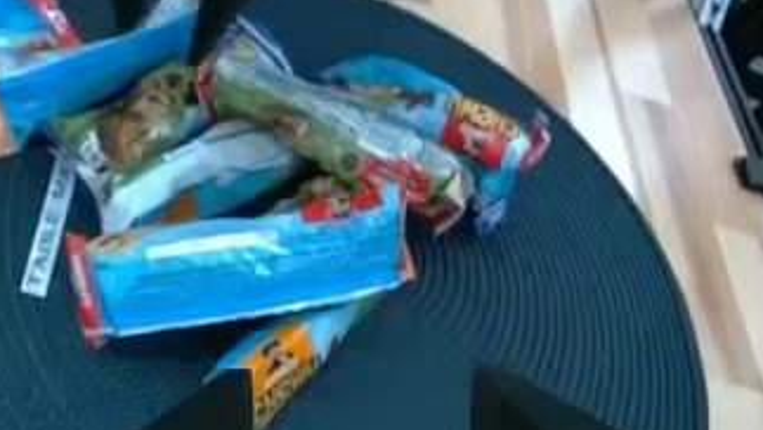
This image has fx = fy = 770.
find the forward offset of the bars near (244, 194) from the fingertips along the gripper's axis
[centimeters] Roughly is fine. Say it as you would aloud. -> Twenty-one centimetres
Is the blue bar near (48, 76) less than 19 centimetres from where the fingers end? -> No
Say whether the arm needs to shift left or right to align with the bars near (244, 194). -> Left
